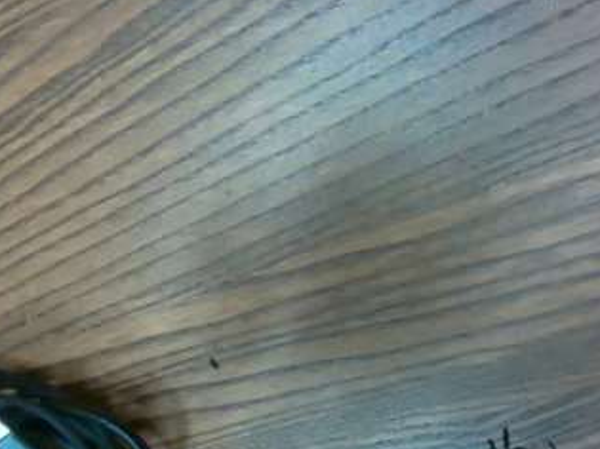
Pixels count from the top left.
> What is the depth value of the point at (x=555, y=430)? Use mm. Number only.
218
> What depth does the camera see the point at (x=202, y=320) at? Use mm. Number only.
229
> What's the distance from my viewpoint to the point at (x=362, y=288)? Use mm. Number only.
221
